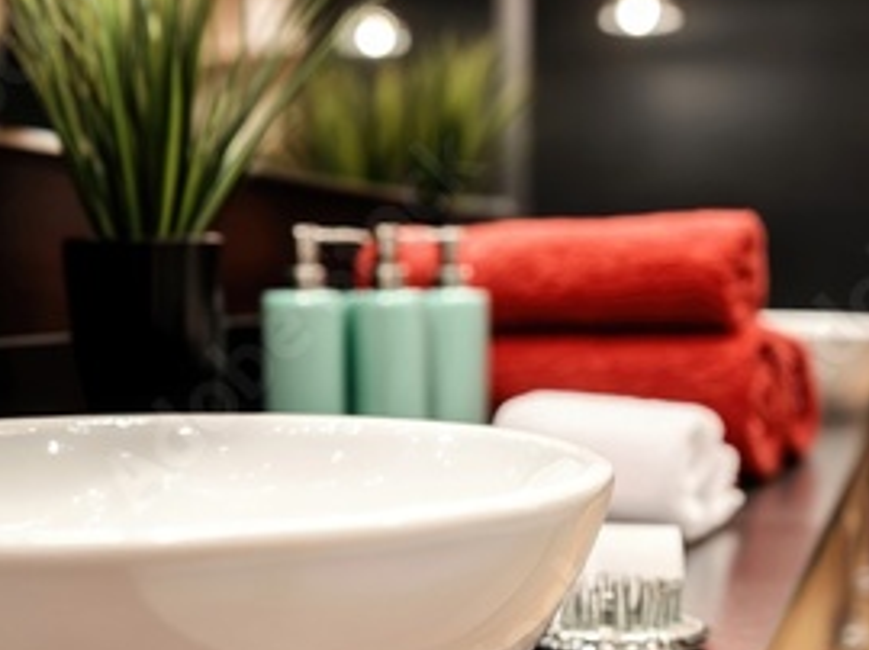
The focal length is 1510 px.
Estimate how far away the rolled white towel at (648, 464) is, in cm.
122.9
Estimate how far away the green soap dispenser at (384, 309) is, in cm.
136.6
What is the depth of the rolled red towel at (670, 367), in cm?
153.0
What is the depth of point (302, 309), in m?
1.346
